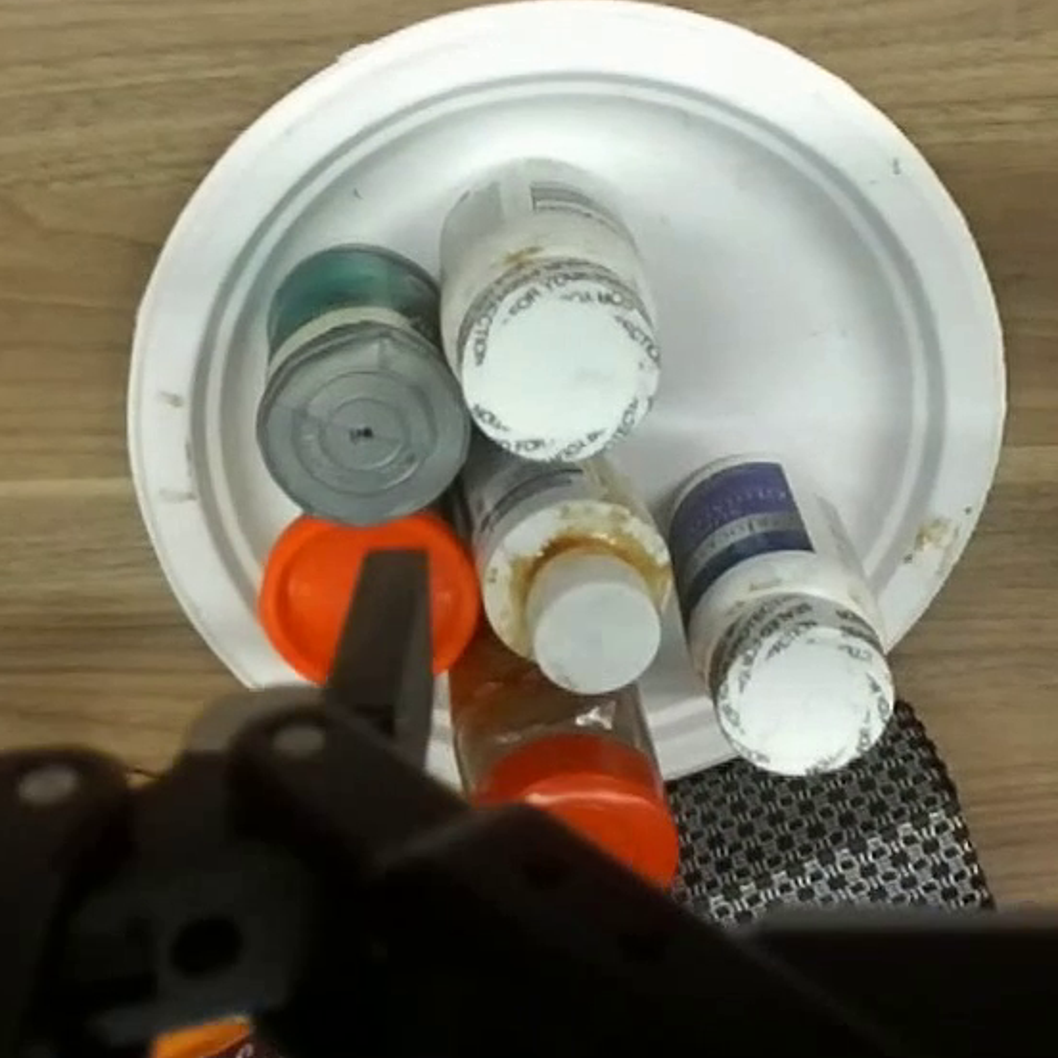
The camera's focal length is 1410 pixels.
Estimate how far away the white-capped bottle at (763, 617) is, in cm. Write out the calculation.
Actual size ≈ 4.3 cm
Edges: (686, 634), (872, 595)
Size in pixels = √((872 − 686)² + (634 − 595)²) = 190 px
Distance from the camera = focal length × actual size / size in pixels = 1410 × 4.3 / 190 = 31.9 cm
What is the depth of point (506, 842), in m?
0.09
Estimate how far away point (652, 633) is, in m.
0.29
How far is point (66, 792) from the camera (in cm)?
10.6
